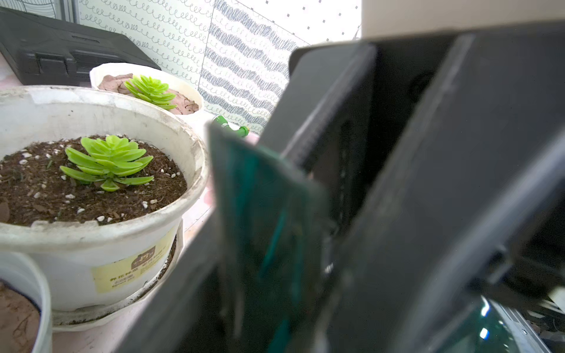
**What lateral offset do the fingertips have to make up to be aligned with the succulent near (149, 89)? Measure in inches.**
7.1 in left

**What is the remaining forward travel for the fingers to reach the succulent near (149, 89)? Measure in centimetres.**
23.3 cm

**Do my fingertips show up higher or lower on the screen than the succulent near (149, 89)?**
lower

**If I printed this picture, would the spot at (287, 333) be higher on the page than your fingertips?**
no

